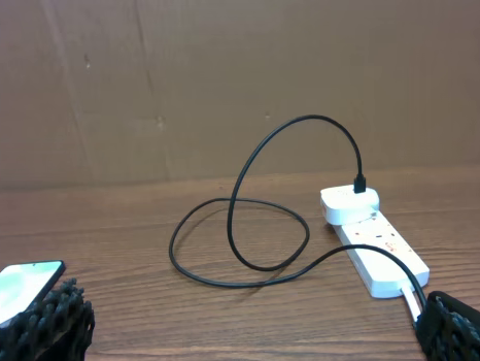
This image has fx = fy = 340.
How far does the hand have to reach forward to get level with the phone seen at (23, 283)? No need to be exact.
Around 23 centimeters

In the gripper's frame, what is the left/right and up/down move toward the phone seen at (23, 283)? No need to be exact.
28 centimeters left; 19 centimeters down

